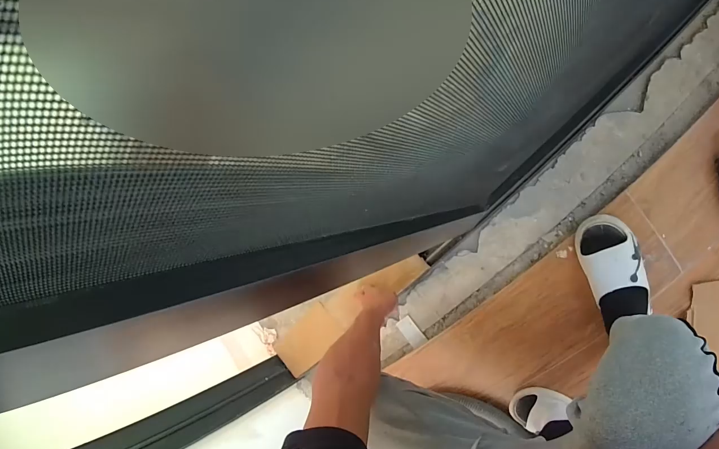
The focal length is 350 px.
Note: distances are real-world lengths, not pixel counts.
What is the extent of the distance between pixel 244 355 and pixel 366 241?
3.824ft

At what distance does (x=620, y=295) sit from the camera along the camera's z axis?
0.454 meters

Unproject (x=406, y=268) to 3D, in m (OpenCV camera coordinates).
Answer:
(0.096, 0.090, 0.705)

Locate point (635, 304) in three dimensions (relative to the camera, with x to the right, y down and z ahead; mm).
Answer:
(465, 146, 444)

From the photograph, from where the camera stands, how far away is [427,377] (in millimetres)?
767

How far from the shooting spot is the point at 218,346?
4.070 feet

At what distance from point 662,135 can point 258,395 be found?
1172mm

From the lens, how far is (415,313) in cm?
80.5

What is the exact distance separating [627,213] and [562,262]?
0.155 metres

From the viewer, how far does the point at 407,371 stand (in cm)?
80.3

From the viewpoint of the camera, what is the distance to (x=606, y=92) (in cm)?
43.4

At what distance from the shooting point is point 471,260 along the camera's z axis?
0.708m

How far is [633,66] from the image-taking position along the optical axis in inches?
16.35

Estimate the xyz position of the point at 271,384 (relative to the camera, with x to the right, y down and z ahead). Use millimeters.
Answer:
(-282, 474, 942)

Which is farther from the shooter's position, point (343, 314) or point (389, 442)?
point (343, 314)

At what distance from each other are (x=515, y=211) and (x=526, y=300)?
18.1 centimetres

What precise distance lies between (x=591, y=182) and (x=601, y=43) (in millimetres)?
270

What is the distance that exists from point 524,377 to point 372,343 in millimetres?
368

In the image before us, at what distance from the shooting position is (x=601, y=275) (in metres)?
0.481
